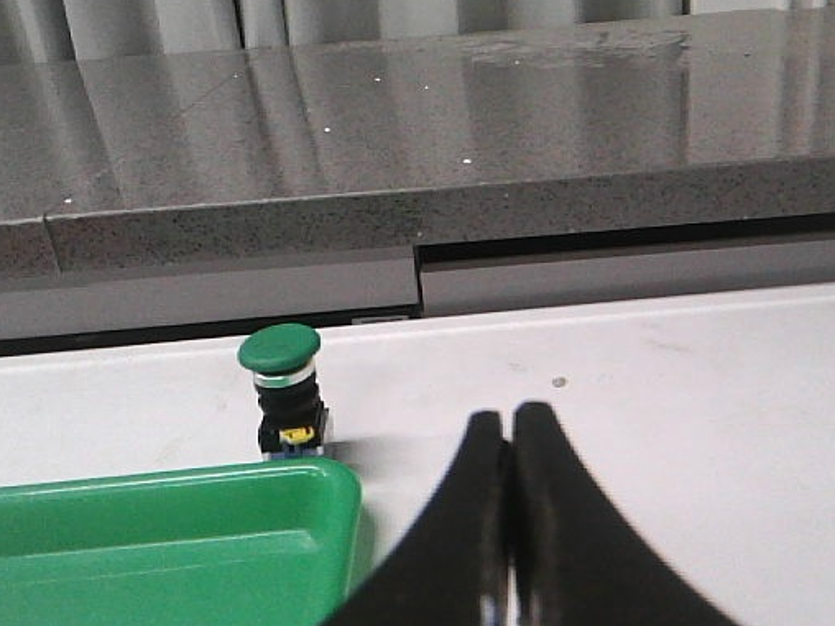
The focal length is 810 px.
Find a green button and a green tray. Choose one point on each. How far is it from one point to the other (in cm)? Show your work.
Green button: at (283, 388), depth ≈ 38.3 cm
Green tray: at (148, 554), depth ≈ 37.4 cm
Difference across the image ≈ 9.4 cm
Depth difference = 38.3 - 37.4 = 0.9 cm
Distance = √(difference across the image² + depth difference²) = √(9.4² + 0.9²) = 9.4 cm
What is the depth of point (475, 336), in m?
0.54
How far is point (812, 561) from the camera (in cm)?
34.7
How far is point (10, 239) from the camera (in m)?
0.52
